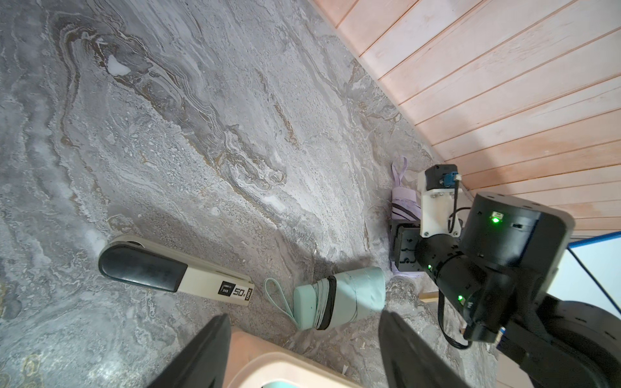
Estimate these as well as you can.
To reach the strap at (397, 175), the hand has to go right.
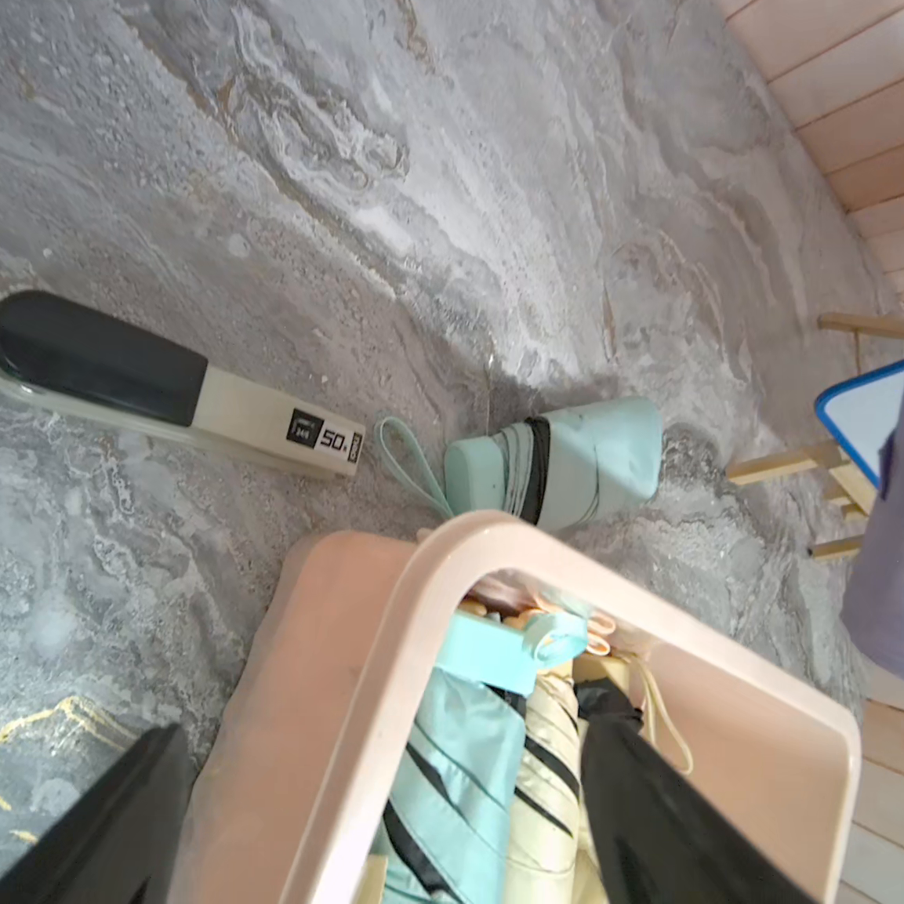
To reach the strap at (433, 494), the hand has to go right.
